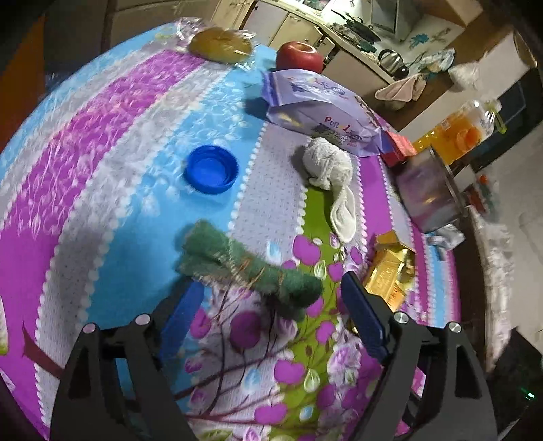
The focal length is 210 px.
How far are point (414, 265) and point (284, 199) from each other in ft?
0.504

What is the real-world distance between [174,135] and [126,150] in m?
0.043

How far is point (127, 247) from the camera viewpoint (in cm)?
10.5

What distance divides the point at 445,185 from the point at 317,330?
26.8cm

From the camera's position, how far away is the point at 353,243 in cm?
19.4

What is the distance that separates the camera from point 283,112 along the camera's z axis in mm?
197

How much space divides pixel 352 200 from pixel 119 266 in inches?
8.06

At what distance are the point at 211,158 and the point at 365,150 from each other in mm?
215

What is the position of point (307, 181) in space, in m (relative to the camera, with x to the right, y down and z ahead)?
(0.033, -0.041, 0.197)

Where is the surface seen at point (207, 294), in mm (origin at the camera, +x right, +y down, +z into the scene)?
(-41, 43, 118)

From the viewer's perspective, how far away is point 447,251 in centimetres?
35.0

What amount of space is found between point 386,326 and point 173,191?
0.147m

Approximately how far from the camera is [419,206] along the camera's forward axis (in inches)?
10.49

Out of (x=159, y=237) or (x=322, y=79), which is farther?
(x=322, y=79)

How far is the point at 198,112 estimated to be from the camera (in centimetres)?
17.1

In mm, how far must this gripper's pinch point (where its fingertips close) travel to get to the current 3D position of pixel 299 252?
39

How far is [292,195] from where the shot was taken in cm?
18.0

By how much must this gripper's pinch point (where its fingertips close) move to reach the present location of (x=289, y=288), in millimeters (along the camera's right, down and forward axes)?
(10, 4, -8)

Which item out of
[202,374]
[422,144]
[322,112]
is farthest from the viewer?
[422,144]

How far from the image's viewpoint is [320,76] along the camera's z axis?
21.2 cm

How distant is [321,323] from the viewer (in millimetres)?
144

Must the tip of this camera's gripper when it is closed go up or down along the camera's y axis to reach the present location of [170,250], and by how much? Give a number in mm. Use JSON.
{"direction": "up", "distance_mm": 19}

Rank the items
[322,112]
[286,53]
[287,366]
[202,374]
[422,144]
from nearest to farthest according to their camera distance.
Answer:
[202,374] → [287,366] → [322,112] → [286,53] → [422,144]

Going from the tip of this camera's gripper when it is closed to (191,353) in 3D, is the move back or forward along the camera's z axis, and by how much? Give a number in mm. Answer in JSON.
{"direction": "back", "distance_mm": 32}

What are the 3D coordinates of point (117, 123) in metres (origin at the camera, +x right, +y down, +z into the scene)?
(-0.135, -0.088, 0.127)

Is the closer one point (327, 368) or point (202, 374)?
point (202, 374)

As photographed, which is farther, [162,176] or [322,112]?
[322,112]
